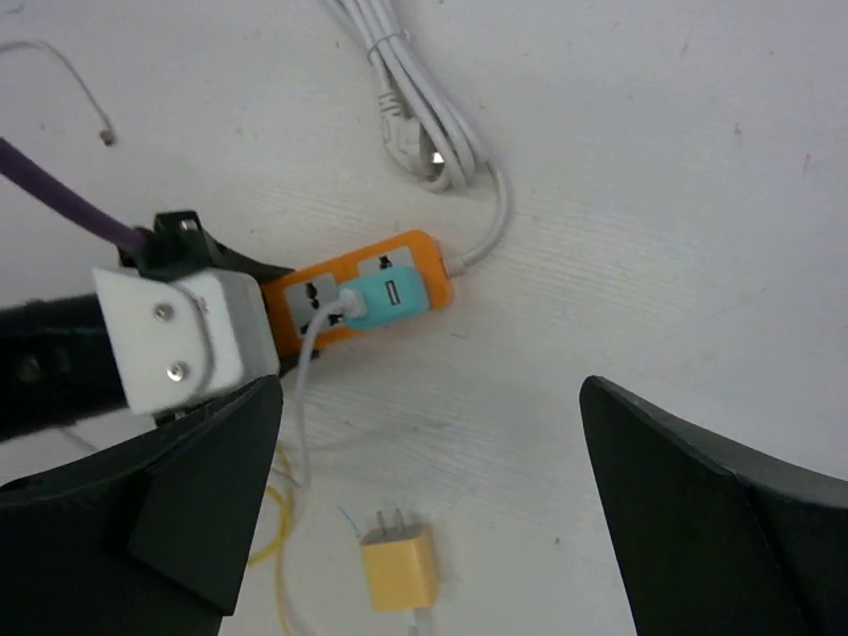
Aligning the TCP with the teal plug requires a shift to the left.
The forward offset of the orange socket strip from the gripper's fingertips along the tool axis is 134 millimeters.
I need to move sideways to line up with the orange socket strip, and the move is 82 millimeters left.
Along where the gripper points, the separation between its tips and the teal plug is 117 millimeters.
